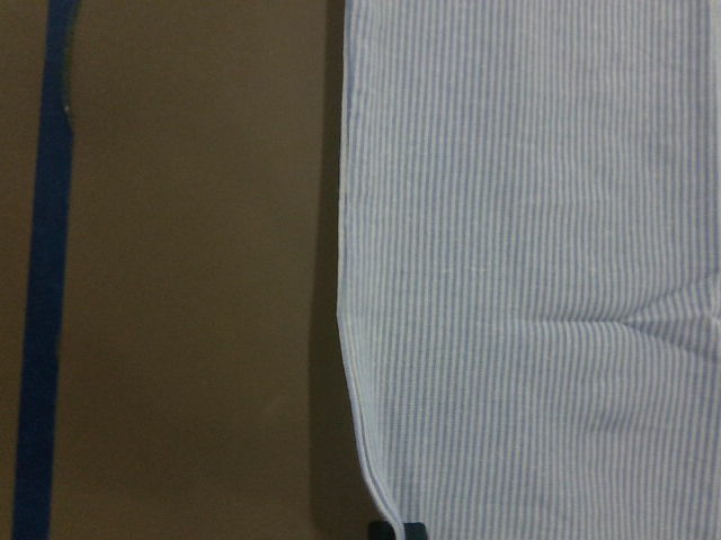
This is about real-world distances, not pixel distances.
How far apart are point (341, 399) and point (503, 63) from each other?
0.124 metres

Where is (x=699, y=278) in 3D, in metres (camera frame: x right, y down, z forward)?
(0.115, 0.002, 0.177)

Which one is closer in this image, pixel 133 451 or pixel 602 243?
pixel 133 451

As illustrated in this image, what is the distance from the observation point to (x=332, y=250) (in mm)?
166

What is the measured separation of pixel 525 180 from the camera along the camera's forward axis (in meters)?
0.177

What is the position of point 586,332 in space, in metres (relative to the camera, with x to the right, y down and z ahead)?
(0.075, 0.020, 0.176)

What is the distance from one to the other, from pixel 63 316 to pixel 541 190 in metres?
0.155

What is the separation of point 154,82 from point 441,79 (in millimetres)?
91

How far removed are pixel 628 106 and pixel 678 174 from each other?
0.030 metres

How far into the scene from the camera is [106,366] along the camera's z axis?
0.503ft

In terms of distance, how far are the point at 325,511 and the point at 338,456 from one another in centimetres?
1.7

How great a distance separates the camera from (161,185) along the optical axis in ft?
0.522

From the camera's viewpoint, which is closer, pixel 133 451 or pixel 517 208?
pixel 133 451

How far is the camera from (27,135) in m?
0.155

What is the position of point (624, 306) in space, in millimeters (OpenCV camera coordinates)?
(89, 11, 176)

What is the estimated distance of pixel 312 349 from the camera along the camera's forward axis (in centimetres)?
16.2

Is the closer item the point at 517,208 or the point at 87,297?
the point at 87,297

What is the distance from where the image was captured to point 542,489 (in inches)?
6.70

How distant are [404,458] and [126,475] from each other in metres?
0.083

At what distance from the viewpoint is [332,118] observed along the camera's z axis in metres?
0.168

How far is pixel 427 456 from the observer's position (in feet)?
0.542
